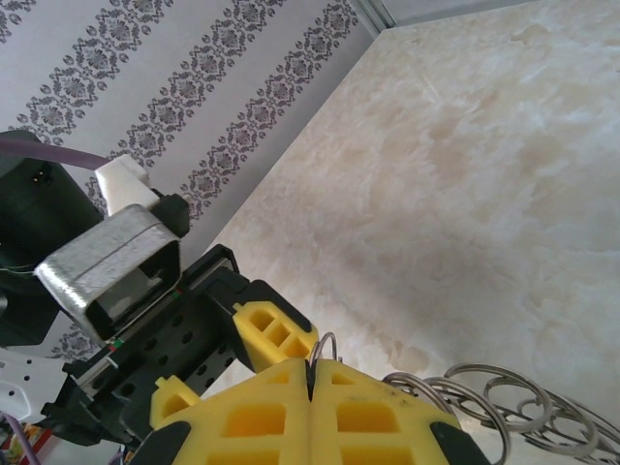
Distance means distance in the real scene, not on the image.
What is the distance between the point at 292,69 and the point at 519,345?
657mm

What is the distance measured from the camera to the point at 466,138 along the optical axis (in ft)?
1.371

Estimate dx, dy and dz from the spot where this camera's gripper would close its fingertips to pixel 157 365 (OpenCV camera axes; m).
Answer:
(-0.074, 0.026, 0.088)

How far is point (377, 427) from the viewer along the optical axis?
2.82 inches

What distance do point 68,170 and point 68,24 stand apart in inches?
8.93

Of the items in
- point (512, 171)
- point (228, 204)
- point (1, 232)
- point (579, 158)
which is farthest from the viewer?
point (228, 204)

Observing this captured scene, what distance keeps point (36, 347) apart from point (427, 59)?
33.98 inches

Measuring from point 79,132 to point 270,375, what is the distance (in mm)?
706

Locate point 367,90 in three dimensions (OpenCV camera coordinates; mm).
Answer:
(98, -249, 648)

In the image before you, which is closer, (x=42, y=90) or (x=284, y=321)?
(x=284, y=321)

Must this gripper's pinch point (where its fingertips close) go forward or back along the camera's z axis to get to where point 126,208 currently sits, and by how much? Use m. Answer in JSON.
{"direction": "forward", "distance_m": 0.050}

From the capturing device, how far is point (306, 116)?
2.589 feet

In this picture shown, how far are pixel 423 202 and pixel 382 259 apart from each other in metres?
0.076

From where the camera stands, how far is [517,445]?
236 mm

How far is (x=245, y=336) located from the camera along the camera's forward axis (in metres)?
0.187

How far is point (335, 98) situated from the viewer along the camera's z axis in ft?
2.376

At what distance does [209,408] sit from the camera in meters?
0.068

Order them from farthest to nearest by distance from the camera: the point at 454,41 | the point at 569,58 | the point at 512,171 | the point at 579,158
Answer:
1. the point at 454,41
2. the point at 569,58
3. the point at 512,171
4. the point at 579,158

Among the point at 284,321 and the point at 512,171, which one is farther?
the point at 512,171

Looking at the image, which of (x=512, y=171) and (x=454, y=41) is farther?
(x=454, y=41)

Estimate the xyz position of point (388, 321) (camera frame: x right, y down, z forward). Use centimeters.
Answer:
(7.4, 7.9, 35.6)

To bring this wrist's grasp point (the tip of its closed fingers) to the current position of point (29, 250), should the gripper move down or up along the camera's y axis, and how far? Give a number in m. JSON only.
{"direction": "up", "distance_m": 0.028}

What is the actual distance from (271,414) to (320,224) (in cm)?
45.8

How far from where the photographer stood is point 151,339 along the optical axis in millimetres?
178

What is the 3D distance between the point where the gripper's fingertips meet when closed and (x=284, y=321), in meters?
0.094

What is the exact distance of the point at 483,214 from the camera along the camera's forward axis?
0.348 metres

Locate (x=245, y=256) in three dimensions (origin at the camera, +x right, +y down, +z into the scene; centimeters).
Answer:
(-10.6, 3.2, 62.5)
